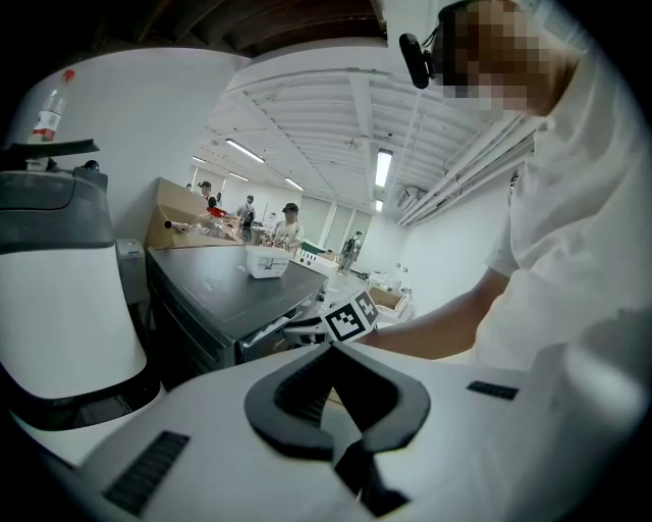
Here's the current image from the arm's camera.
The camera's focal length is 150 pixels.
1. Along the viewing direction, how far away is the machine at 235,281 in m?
0.41 m
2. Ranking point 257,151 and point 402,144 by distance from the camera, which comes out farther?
Point 257,151
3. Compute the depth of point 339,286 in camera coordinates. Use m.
3.97 m
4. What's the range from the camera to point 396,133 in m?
1.53 m
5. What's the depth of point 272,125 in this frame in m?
2.10 m
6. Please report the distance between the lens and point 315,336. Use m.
0.28 m
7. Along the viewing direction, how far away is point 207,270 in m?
0.40 m
